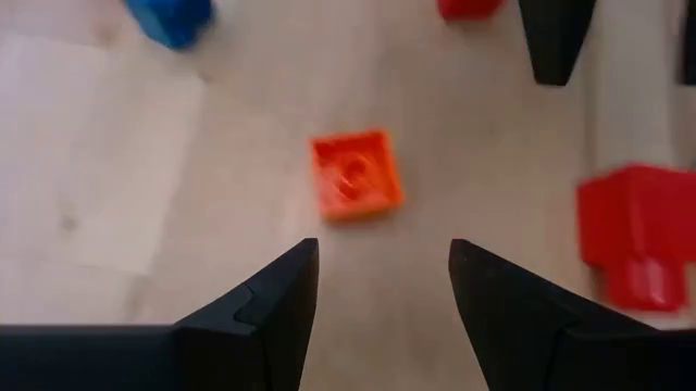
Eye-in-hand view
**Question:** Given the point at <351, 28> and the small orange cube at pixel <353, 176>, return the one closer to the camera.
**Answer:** The nearer one is the small orange cube at pixel <353, 176>.

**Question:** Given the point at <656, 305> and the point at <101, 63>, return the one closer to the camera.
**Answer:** The nearer one is the point at <656, 305>.

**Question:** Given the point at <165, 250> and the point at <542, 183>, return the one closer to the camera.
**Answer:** The nearer one is the point at <165, 250>.

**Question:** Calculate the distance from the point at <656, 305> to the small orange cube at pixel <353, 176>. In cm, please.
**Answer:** Around 12.3 centimeters.

